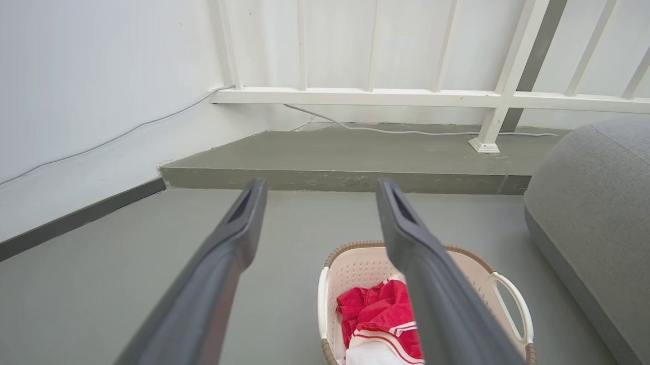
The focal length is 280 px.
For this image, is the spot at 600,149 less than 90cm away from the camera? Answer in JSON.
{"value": true}

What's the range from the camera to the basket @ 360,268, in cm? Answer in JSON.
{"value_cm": 52.5}

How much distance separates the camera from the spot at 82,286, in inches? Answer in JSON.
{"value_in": 21.8}

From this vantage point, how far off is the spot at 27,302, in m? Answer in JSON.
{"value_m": 0.514}

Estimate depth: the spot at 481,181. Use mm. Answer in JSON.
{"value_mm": 803}

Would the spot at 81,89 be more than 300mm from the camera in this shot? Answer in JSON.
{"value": true}

